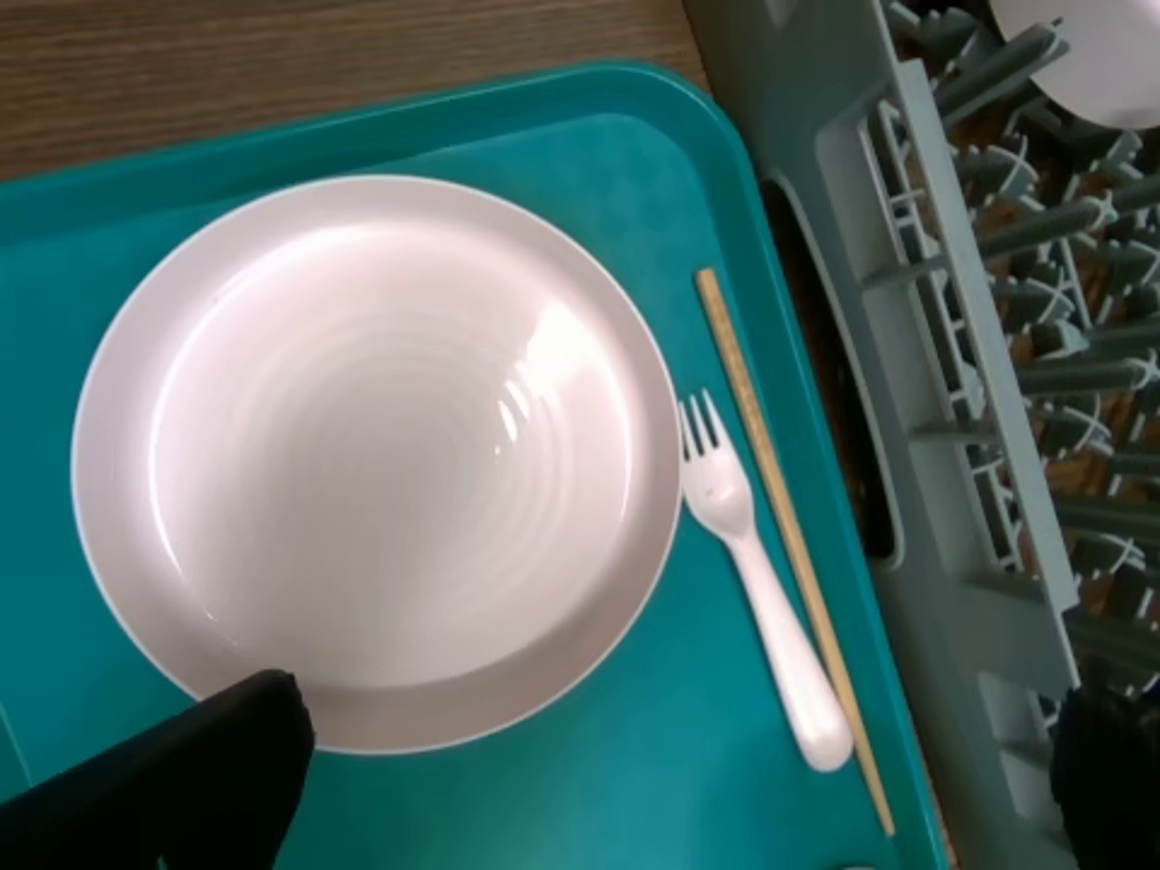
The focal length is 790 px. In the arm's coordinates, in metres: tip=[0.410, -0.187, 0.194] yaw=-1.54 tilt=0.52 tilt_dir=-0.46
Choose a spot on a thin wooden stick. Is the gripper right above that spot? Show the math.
Thin wooden stick: pixel (716, 305)
Going straight down, the gripper lands at: (539, 532)
Gap right in the picture ≈ 0.064 m
Gap up in the picture ≈ 0.083 m
Picture right, in the arm's axes = (cos(yaw), sin(yaw)) = (cos(-1.54), sin(-1.54)) = (0.031, -1.000)
Picture up, in the arm's axes = (-sin(yaw), cos(yaw)) = (1.000, 0.031)
Move = gap right × picture right + gap up × picture up = 0.064 × (0.031, -1.000) + 0.083 × (1.000, 0.031) = (0.085, -0.061) m
Goal = tip + move = (0.410, -0.187) + (0.085, -0.061) = (0.495, -0.248) m
Distance to move = √(0.085² + (-0.061)²) = 0.105 m
Lined up (within 0.02 m)? 0.105 ≥ 0.02, so no
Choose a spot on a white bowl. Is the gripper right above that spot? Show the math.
White bowl: pixel (378, 462)
Going straight down, the gripper lands at: (539, 532)
Gap right in the picture ≈ -0.054 m
Gap up in the picture ≈ 0.025 m
Picture right, in the arm's axes = (cos(yaw), sin(yaw)) = (cos(-1.54), sin(-1.54)) = (0.031, -1.000)
Picture up, in the arm's axes = (-sin(yaw), cos(yaw)) = (1.000, 0.031)
Move = gap right × picture right + gap up × picture up = -0.054 × (0.031, -1.000) + 0.025 × (1.000, 0.031) = (0.023, 0.055) m
Goal = tip + move = (0.410, -0.187) + (0.023, 0.055) = (0.433, -0.132) m
Distance to move = √(0.023² + 0.055²) = 0.060 m
Lined up (within 0.02 m)? 0.060 ≥ 0.02, so no
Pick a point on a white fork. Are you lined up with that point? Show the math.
White fork: pixel (716, 484)
Going straight down, the gripper lands at: (539, 532)
Gap right in the picture ≈ 0.065 m
Gap up in the picture ≈ 0.017 m
Picture right, in the arm's axes = (cos(yaw), sin(yaw)) = (cos(-1.54), sin(-1.54)) = (0.031, -1.000)
Picture up, in the arm's axes = (-sin(yaw), cos(yaw)) = (1.000, 0.031)
Move = gap right × picture right + gap up × picture up = 0.065 × (0.031, -1.000) + 0.017 × (1.000, 0.031) = (0.019, -0.064) m
Goal = tip + move = (0.410, -0.187) + (0.019, -0.064) = (0.429, -0.251) m
Distance to move = √(0.019² + (-0.064)²) = 0.067 m
Lined up (within 0.02 m)? 0.067 ≥ 0.02, so no
